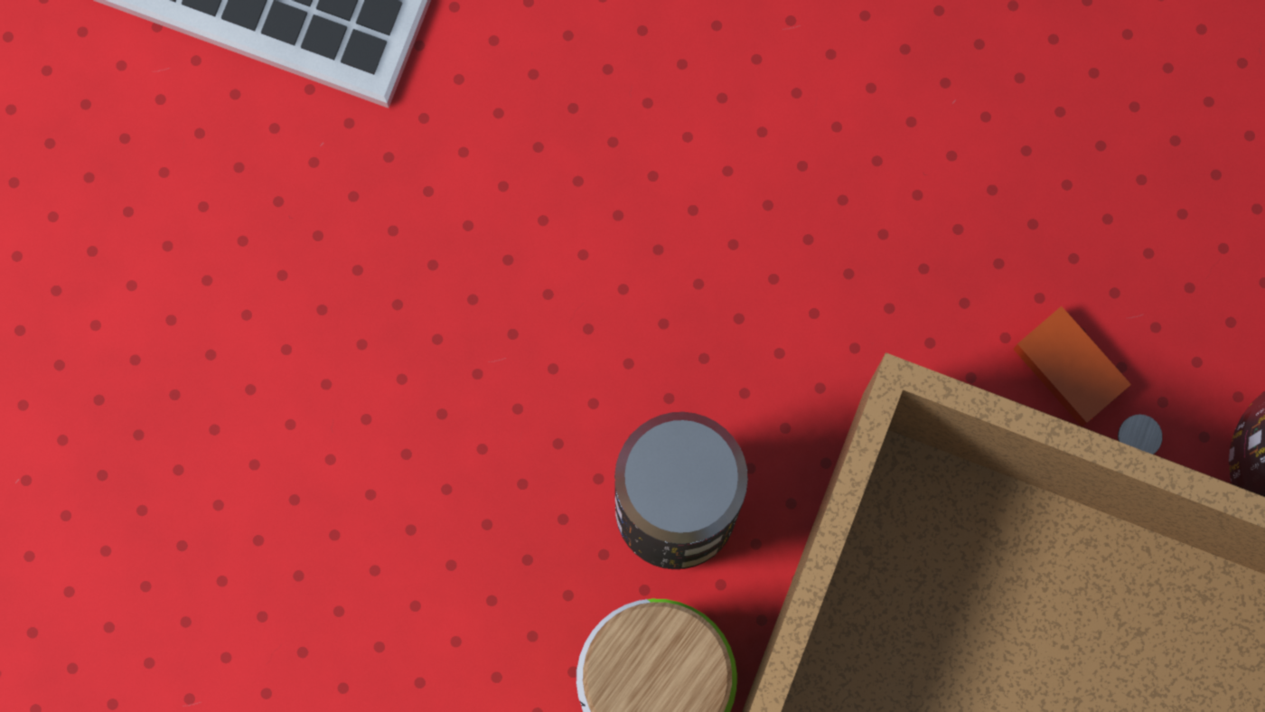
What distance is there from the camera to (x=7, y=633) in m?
1.37

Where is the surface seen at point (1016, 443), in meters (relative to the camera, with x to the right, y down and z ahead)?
(0.158, 0.036, 1.285)

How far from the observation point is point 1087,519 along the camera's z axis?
1373 mm

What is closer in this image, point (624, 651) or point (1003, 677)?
point (624, 651)

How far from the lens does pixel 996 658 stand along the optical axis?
1364 millimetres

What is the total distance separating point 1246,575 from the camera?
1.37 m

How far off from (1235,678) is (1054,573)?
91mm

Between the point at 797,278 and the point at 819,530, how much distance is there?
173 mm

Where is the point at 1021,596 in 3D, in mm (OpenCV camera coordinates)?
(170, 105, 1368)

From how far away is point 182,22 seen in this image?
1394mm

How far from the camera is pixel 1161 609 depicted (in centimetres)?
136.7

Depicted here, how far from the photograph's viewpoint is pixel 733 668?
128.4 centimetres

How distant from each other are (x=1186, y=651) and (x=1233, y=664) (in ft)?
0.07

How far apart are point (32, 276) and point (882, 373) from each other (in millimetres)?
391

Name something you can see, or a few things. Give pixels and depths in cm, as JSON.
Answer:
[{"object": "can", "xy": [679, 489], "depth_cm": 124.3}]

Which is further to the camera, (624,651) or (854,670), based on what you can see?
(854,670)

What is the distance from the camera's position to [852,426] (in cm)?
135.2
